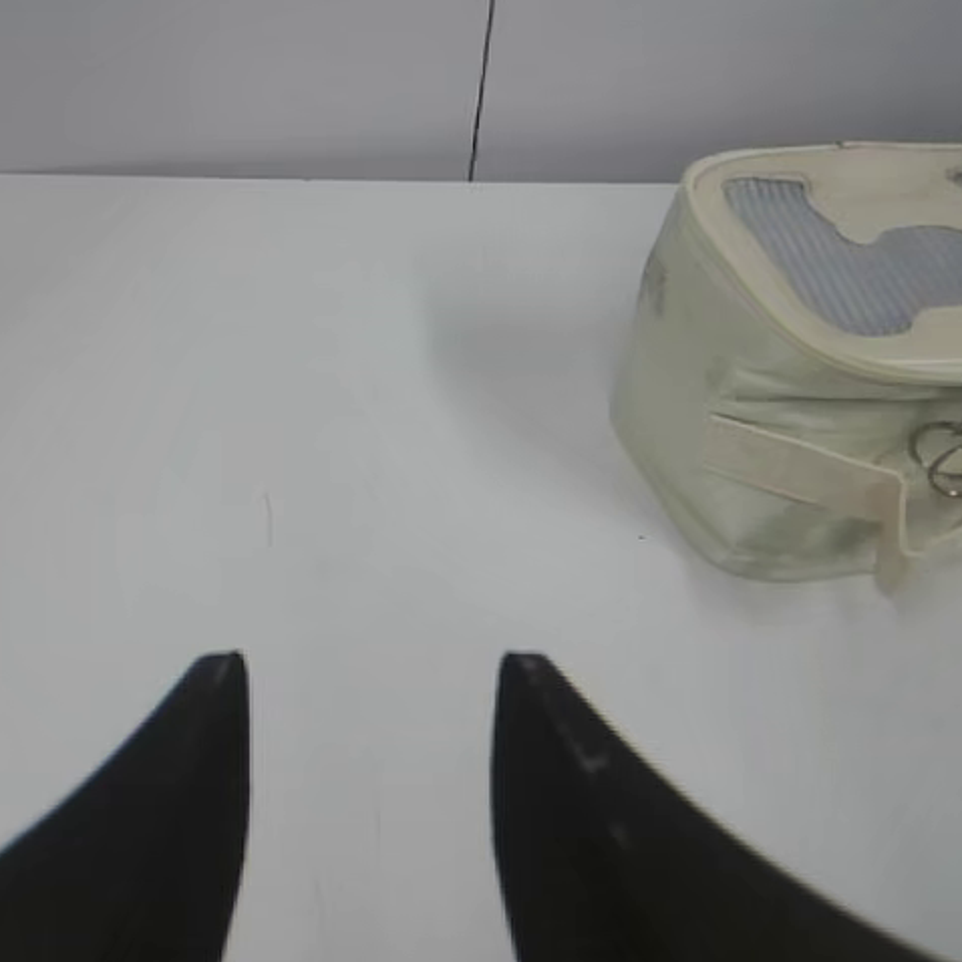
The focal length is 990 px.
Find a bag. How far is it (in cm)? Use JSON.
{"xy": [814, 373], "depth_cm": 38.8}
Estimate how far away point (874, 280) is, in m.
0.406
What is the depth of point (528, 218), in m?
0.699
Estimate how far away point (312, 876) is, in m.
0.369
